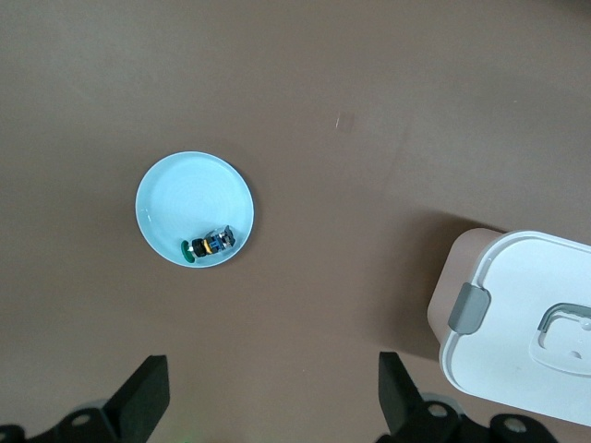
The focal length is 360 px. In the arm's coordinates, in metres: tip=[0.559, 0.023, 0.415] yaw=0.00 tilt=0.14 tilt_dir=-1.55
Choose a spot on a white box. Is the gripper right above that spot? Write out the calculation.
White box: at (526, 331)
Where the gripper would land: (290, 205)
Gap right in the image ≈ 0.299 m
Gap up in the image ≈ -0.143 m
Image right, in the arm's axes = (cos(yaw), sin(yaw)) = (cos(0.00), sin(0.00)) = (1.000, 0.000)
Image up, in the arm's axes = (-sin(yaw), cos(yaw)) = (0.000, 1.000)
Move = gap right × image right + gap up × image up = 0.299 × (1.000, 0.000) + (-0.143) × (0.000, 1.000) = (0.299, -0.143) m
New position = tip + move = (0.559, 0.023) + (0.299, -0.143) = (0.858, -0.120) m
Distance to move = √(0.299² + (-0.143)²) = 0.331 m
Lined up (within 0.02 m)? 0.331 ≥ 0.02, so no
